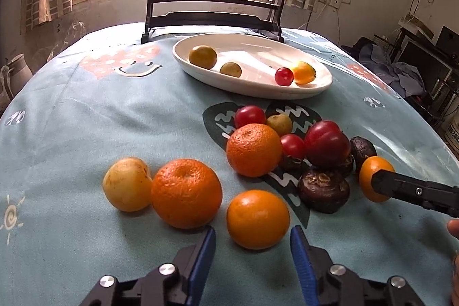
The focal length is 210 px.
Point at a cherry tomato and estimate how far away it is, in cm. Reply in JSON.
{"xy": [249, 113], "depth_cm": 19.3}
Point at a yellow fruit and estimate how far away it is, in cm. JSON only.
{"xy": [304, 73], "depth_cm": 27.5}
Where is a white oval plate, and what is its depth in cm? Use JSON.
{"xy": [259, 57], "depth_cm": 35.2}
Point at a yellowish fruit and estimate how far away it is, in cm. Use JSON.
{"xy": [127, 182], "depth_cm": 11.1}
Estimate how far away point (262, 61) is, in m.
0.337
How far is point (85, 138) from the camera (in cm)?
15.6
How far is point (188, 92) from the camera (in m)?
0.235
